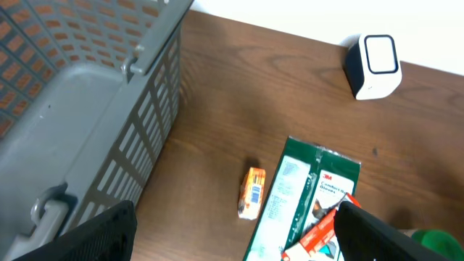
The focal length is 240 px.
Where is the orange snack packet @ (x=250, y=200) located with respect to the camera? Answer as x, y, z in inches, with axes x right, y up, z forward.
1.0, -4.1, 14.0
